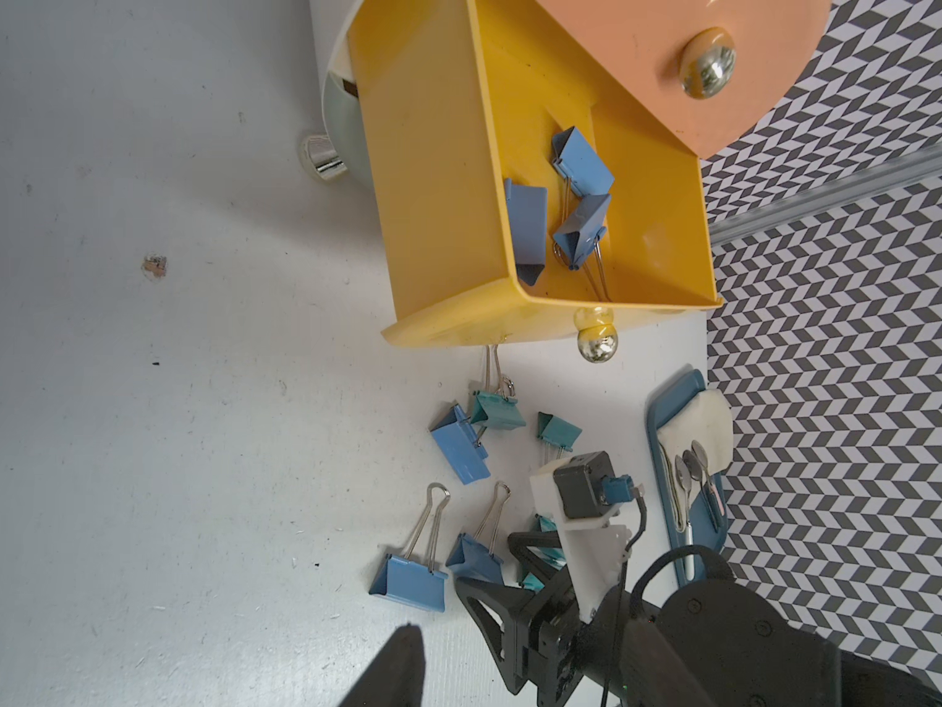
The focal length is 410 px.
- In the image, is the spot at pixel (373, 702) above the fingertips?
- No.
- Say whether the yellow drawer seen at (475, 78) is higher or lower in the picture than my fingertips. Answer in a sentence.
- In the picture, the yellow drawer seen at (475, 78) appears higher than the fingertips.
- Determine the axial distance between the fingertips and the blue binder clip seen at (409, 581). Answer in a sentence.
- In the gripper's forward direction, the gap from the tips to the blue binder clip seen at (409, 581) measures 14 cm.
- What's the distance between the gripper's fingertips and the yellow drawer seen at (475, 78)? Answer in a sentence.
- The gap between the jaw tips and the yellow drawer is about 15 cm.
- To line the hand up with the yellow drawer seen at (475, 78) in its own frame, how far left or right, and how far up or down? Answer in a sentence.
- In the gripper's own frame, pointing the fingers straight at the yellow drawer seen at (475, 78) calls for a shift of 1 cm left and 11 cm up.
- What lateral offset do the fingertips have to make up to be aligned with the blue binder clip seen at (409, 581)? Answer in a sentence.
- Lining my fingers up with the blue binder clip seen at (409, 581) takes a sideways move of 6 cm left.
